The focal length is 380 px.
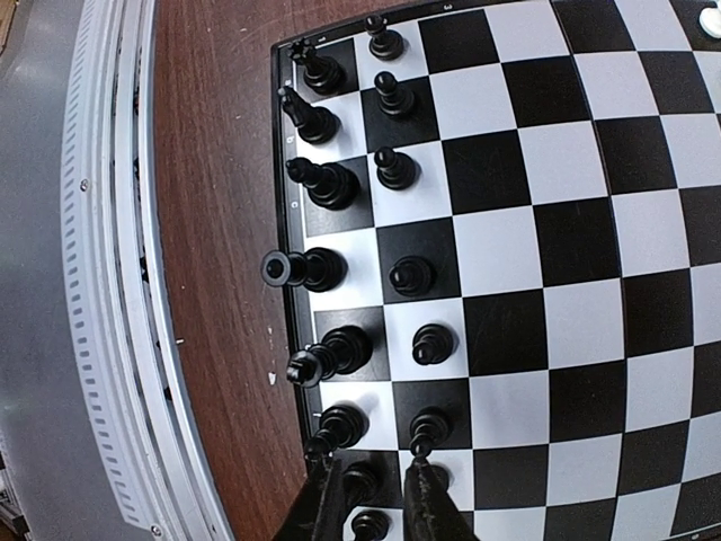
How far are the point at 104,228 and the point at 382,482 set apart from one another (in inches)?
9.86

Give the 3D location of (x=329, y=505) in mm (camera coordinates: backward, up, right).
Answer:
(-71, -51, -8)

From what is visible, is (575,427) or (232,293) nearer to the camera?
(575,427)

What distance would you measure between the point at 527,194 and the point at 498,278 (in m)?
0.034

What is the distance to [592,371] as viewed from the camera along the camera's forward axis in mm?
126

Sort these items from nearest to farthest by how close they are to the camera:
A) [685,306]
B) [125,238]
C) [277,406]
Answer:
[685,306] → [277,406] → [125,238]

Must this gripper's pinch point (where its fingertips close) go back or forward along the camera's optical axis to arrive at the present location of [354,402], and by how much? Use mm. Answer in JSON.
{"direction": "forward", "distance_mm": 64}

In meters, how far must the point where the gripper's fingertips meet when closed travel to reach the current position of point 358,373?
0.064

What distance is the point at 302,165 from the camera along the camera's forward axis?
130 mm

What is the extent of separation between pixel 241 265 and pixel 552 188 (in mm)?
154

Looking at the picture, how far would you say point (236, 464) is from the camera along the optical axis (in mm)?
197

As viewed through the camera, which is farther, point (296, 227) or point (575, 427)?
point (296, 227)

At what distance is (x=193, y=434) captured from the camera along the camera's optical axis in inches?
8.12

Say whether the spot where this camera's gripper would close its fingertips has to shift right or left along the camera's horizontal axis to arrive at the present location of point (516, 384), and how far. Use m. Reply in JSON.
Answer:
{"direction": "right", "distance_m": 0.056}

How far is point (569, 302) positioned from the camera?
0.426 feet

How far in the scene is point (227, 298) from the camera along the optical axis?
0.652ft

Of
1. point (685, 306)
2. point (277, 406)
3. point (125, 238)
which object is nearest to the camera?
point (685, 306)

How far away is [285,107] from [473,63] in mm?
81

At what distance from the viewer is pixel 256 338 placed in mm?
192

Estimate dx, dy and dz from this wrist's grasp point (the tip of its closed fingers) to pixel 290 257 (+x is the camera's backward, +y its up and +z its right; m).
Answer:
(-0.035, 0.058, -0.027)

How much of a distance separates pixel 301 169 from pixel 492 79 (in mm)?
88

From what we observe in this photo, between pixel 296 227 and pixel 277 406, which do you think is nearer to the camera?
pixel 296 227

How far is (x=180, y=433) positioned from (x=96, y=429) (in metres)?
0.110

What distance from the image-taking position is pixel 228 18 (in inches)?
8.17

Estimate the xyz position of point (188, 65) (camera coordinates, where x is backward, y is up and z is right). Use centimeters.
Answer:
(-21.7, 13.7, -12.1)

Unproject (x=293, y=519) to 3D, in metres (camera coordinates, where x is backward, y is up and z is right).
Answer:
(-0.063, -0.049, -0.014)

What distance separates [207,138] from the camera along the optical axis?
0.207 m
